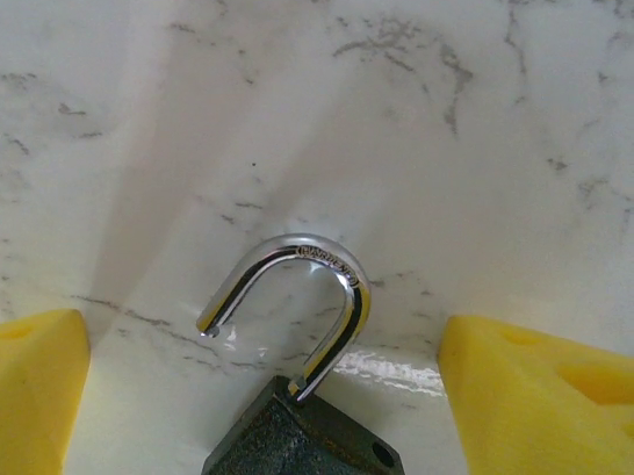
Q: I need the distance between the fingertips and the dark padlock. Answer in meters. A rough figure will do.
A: 0.02m.
